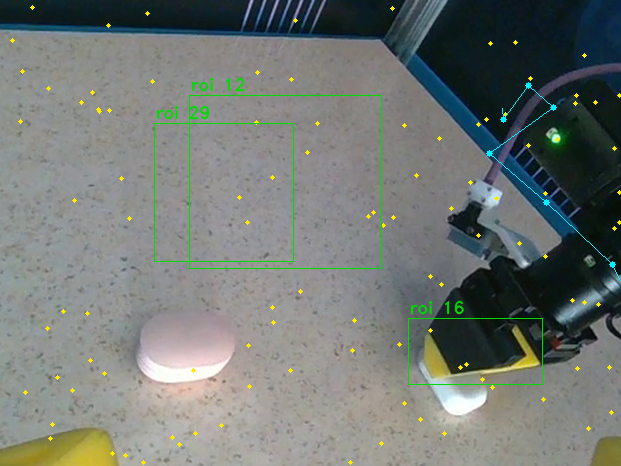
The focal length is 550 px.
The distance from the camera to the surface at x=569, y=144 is 34.2 cm.
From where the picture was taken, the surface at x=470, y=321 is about 35.7 cm away.
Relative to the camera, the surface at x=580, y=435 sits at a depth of 45.2 cm.
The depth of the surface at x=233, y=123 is 53.7 cm.
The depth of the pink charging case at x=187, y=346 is 33.5 cm.
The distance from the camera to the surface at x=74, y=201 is 40.4 cm.
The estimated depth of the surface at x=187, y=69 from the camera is 56.4 cm.
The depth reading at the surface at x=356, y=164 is 57.6 cm.
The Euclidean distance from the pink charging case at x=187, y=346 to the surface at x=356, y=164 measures 30.5 cm.
